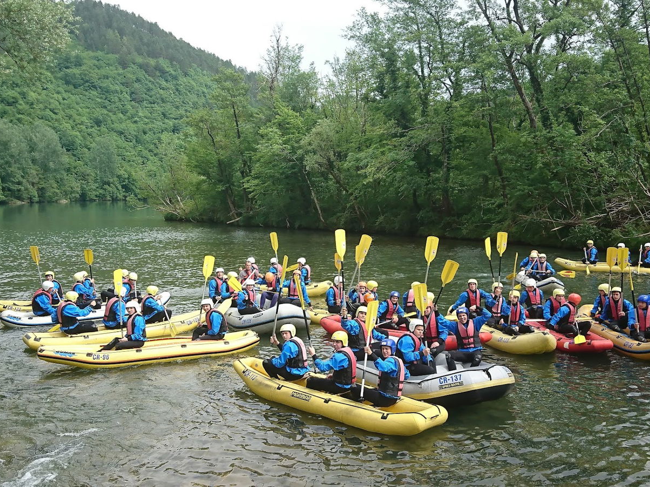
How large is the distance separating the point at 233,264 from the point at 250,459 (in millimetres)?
19794

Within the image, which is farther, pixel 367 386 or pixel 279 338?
pixel 279 338

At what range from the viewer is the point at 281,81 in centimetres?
5215

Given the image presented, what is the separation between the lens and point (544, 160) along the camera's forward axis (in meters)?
28.7

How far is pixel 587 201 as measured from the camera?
1156 inches

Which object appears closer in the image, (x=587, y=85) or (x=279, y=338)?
(x=279, y=338)

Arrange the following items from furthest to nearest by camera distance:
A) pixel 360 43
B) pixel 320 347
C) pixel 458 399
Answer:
pixel 360 43, pixel 320 347, pixel 458 399

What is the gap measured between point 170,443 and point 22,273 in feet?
62.5

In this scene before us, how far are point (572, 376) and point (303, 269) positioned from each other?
10.5 metres

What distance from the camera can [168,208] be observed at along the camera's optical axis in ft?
199

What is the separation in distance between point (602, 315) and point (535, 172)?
732 inches

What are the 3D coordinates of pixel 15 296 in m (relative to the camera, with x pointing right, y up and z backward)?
(-10.35, -1.79, -20.06)

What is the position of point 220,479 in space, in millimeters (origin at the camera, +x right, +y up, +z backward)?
(-1389, -3170, -7812)

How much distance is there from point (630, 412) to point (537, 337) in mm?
2956

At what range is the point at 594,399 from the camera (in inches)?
389

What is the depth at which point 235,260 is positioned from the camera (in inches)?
1158

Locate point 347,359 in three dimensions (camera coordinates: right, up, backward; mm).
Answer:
(377, -1910, -9467)

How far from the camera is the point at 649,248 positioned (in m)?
21.6

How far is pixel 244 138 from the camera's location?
51827 millimetres

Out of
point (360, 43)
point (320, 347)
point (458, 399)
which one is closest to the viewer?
point (458, 399)

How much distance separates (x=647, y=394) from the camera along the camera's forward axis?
9993 mm

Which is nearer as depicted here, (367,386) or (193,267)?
(367,386)

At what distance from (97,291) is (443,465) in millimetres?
16194
